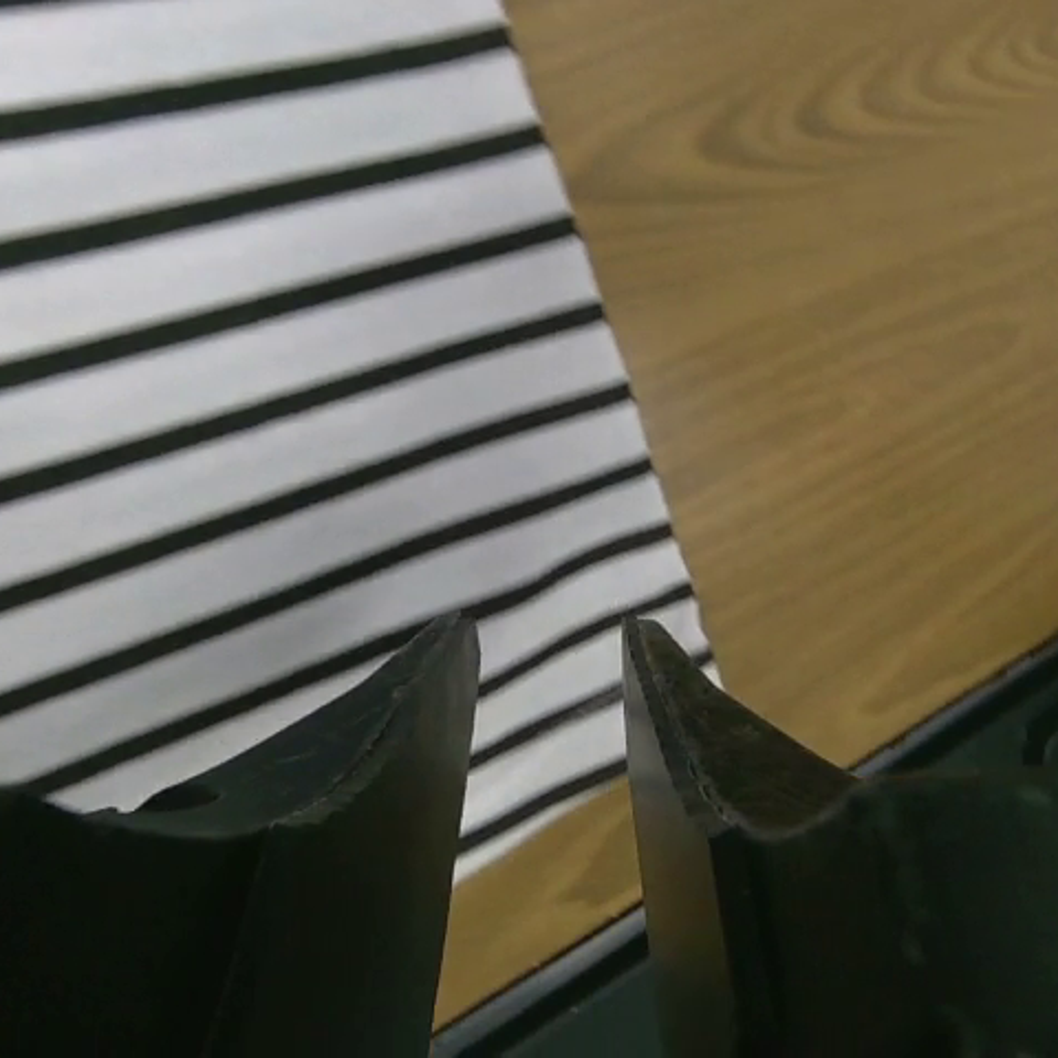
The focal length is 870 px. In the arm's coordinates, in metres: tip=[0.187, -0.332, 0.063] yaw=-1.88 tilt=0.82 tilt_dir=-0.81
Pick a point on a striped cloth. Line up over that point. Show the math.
Striped cloth: at (250, 391)
Where the gripper would land: (449, 574)
Gap right in the picture: about -0.040 m
Gap up in the picture: about 0.042 m
Picture right, in the arm's axes = (cos(yaw), sin(yaw)) = (cos(-1.88), sin(-1.88)) = (-0.304, -0.953)
Picture up, in the arm's axes = (-sin(yaw), cos(yaw)) = (0.953, -0.304)
Move = gap right * picture right + gap up * picture up = -0.040 * (-0.304, -0.953) + 0.042 * (0.953, -0.304) = (0.052, 0.025) m
Target = tip + move = (0.187, -0.332) + (0.052, 0.025) = (0.239, -0.307) m
Distance to move = sqrt(0.052^2 + 0.025^2) = 0.058 m
Lined up before the move (within 0.02 m)? 0.058 >= 0.02, so no
